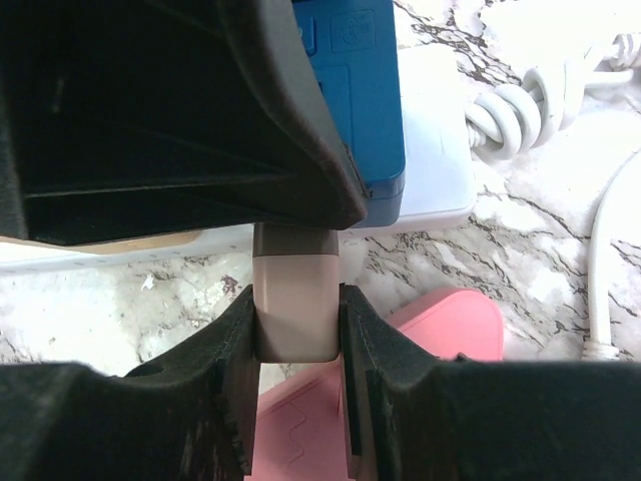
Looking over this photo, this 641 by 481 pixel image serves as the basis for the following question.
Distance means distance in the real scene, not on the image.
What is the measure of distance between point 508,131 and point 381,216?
8.4 cm

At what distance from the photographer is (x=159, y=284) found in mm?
208

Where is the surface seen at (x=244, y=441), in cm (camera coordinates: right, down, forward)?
(-2.0, 5.1, 10.1)

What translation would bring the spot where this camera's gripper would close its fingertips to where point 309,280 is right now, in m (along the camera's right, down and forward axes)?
(0.002, -0.008, -0.029)

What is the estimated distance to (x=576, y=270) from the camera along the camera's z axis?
174 mm

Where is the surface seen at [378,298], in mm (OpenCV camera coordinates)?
(26, 26, 188)

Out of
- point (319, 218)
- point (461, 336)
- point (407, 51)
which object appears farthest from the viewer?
point (407, 51)

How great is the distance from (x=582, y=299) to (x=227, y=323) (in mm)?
156

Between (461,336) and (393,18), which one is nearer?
(393,18)

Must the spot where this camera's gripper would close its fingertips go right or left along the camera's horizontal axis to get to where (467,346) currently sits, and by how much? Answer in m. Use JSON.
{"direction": "right", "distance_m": 0.060}

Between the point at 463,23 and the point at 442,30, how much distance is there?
11mm

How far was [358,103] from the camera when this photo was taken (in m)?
0.11

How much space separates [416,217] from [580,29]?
13.1 cm

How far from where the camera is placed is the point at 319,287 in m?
0.12

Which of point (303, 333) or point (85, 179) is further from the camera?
point (303, 333)

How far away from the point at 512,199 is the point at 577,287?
0.157 feet

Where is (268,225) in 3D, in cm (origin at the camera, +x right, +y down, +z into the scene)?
(-1.7, -0.5, 12.3)

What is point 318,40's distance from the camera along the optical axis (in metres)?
0.11

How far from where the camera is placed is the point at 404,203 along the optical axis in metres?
0.16

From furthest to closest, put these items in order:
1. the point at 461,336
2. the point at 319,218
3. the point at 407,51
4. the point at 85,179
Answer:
the point at 407,51
the point at 461,336
the point at 319,218
the point at 85,179

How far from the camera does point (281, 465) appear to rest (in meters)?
0.14

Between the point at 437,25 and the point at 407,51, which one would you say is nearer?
the point at 407,51

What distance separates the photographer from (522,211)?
182 mm

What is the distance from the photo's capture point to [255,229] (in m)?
0.12

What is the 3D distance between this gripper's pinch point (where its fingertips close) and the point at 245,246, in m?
0.07

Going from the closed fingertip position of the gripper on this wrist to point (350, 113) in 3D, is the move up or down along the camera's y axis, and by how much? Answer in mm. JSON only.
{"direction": "up", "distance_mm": 55}

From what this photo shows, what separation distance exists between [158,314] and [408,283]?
5.11 inches
